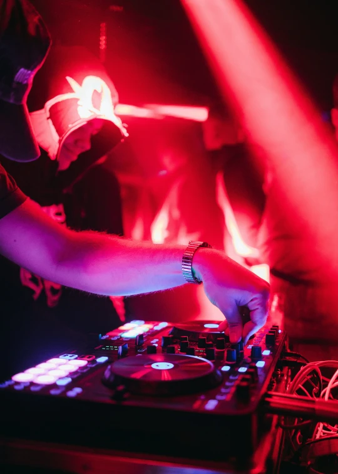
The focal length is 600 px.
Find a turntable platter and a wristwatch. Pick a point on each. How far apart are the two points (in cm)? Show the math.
Turntable platter: pixel (162, 373), depth ≈ 74.2 cm
Wristwatch: pixel (189, 259), depth ≈ 90.5 cm
Difference across the image ≈ 14.1 cm
Depth difference = 90.5 − 74.2 = 16.3 cm
Straight-line distance = √(difference across the image² + depth difference²) = √(14.1² + 16.3²) = 21.6 cm
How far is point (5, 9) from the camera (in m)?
0.881
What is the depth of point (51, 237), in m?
0.965
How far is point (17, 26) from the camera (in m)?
0.899
